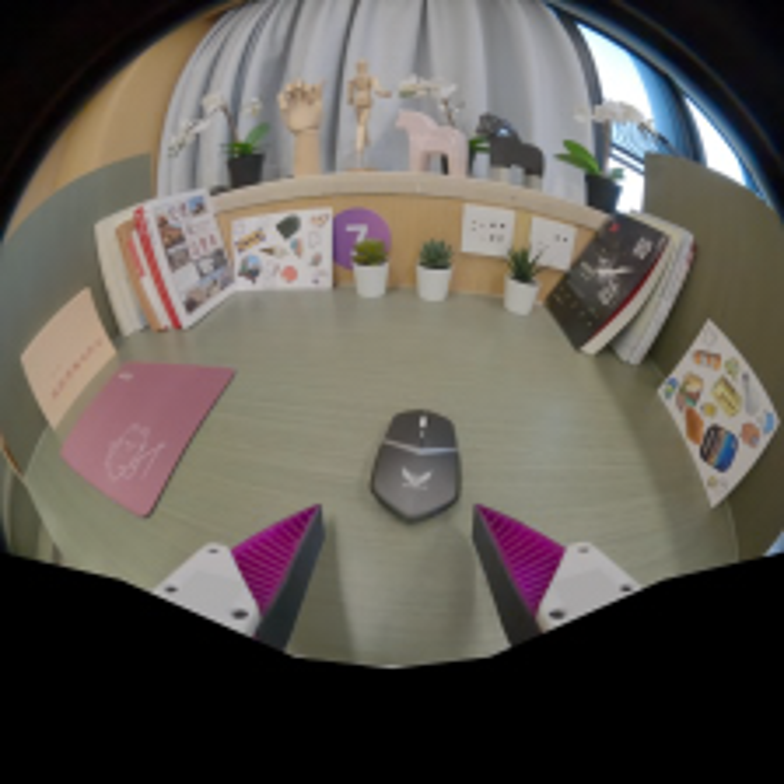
To fit around the mouse, the fingers should spread 6.0 cm.
The distance from the camera to the mouse is 21.2 cm.
